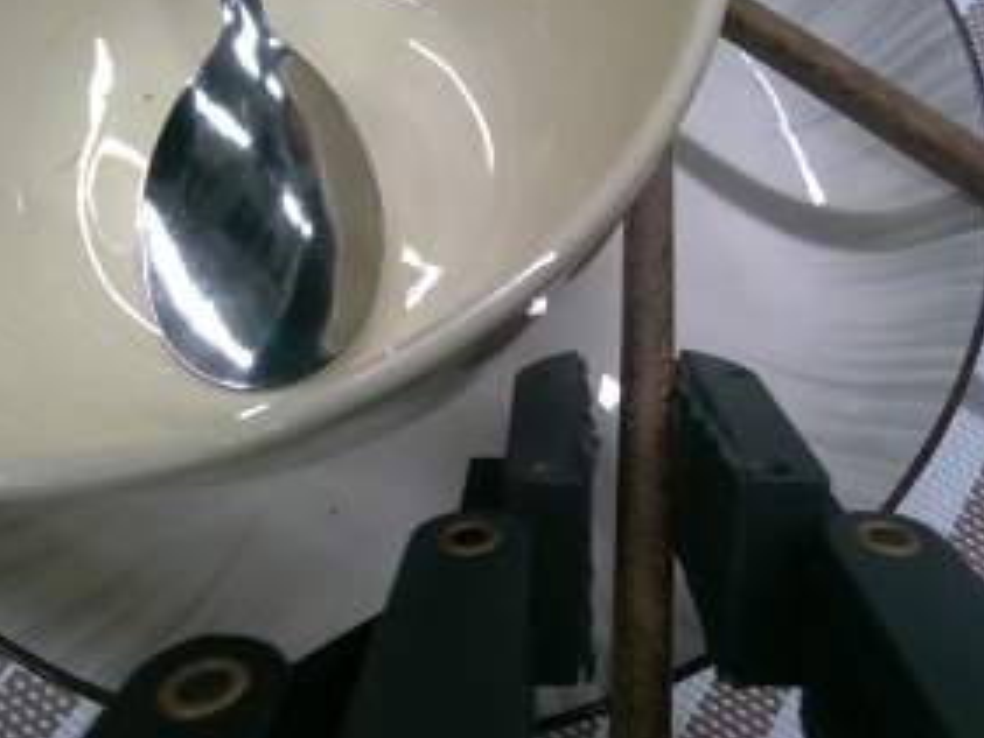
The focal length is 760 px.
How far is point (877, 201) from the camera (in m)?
0.13
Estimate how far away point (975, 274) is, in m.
0.11
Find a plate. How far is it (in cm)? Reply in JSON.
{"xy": [842, 250], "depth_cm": 13.1}
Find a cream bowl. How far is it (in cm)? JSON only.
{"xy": [1, 306], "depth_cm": 10.7}
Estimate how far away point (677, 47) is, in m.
0.07
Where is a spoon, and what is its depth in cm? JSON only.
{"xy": [257, 218], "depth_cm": 10.1}
